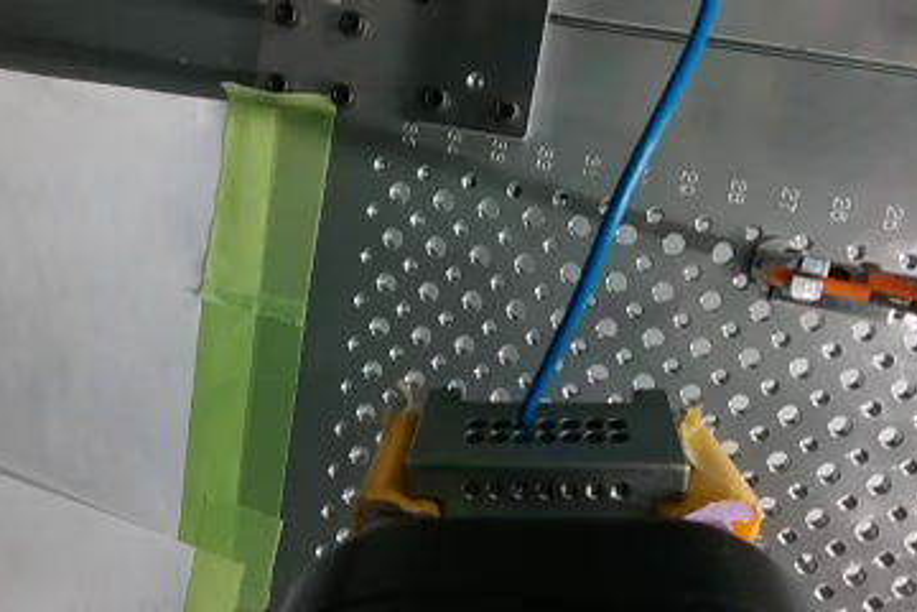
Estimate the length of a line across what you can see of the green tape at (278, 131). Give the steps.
Physical span ≈ 21.6 cm
Edge pixels: (227, 556), (281, 95)
Span in the image = √((281 − 227)² + (556 − 95)²) = 464 px
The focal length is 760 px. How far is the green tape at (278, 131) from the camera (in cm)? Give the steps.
Depth = focal length × physical span / span in the image = 760 × 21.6 / 464 = 35.4 cm
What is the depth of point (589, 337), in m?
0.327
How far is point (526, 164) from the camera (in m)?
0.323
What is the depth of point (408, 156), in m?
0.331
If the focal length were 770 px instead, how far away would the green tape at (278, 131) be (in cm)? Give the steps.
Depth = focal length × physical span / span in the image = 770 × 21.6 / 464 = 35.8 cm
